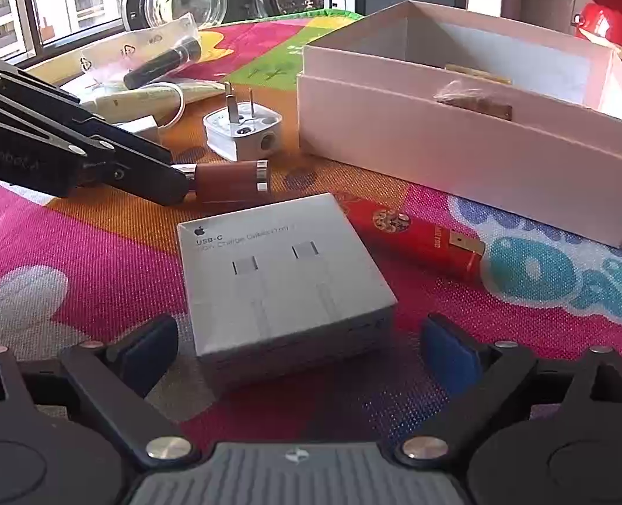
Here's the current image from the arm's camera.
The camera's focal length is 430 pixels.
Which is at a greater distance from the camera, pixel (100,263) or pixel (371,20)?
pixel (371,20)

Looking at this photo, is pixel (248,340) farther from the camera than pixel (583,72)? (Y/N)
N

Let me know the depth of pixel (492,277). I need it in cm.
18.7

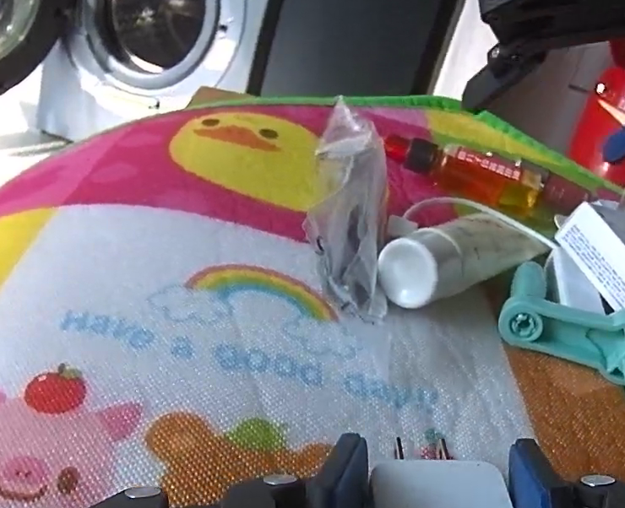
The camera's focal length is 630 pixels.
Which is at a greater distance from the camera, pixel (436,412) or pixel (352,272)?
pixel (352,272)

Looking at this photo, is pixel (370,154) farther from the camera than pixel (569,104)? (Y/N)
N

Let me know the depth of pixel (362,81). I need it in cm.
125.7

